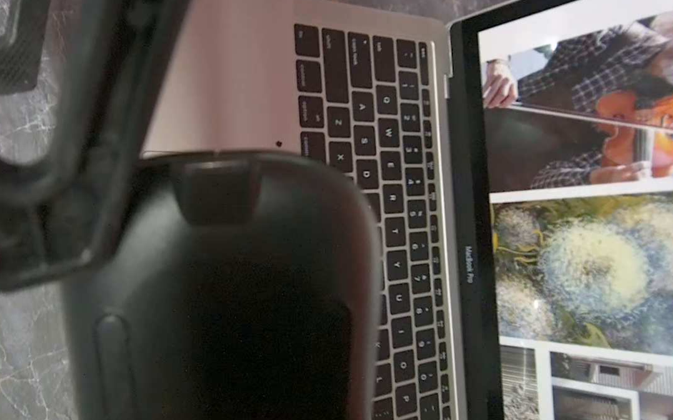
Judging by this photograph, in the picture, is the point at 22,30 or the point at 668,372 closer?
the point at 22,30

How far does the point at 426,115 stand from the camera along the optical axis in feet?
0.974

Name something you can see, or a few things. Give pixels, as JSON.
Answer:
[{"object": "mouse", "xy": [229, 372]}]

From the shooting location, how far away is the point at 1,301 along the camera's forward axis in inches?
5.84

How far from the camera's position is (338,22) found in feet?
0.848

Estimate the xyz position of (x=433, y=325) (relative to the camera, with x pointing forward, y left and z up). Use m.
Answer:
(0.291, -0.057, -0.069)

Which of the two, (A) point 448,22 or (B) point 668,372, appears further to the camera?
(A) point 448,22

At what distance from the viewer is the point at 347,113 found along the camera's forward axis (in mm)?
259

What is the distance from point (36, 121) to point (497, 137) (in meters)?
0.268

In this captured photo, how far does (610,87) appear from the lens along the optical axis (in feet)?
0.906

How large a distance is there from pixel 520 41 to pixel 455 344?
18.0 centimetres

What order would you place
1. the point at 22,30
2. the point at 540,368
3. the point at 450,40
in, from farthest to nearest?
the point at 450,40 → the point at 540,368 → the point at 22,30

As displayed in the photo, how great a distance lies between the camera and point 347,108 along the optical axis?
259 millimetres

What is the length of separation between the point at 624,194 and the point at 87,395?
0.286m

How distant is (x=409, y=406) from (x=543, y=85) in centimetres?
19.5

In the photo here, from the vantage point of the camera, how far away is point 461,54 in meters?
0.311

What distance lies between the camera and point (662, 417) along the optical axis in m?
0.268

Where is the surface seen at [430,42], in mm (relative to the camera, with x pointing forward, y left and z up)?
(303, -56, 102)
